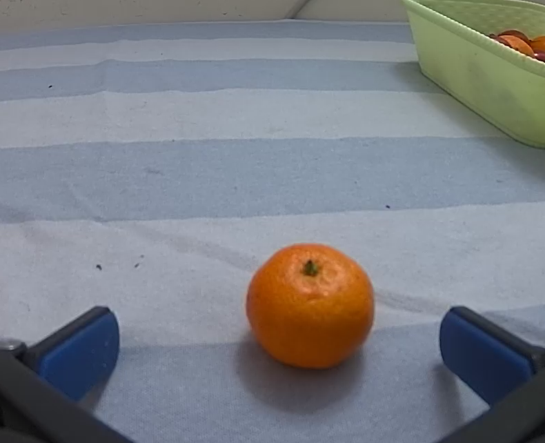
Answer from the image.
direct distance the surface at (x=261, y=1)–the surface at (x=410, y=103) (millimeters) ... 228
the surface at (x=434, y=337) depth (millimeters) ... 161
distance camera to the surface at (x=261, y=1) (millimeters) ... 458
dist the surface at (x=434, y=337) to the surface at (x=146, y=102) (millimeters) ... 206
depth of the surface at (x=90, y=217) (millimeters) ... 200
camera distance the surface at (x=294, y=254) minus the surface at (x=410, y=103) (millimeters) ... -153
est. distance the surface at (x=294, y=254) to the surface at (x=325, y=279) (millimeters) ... 13
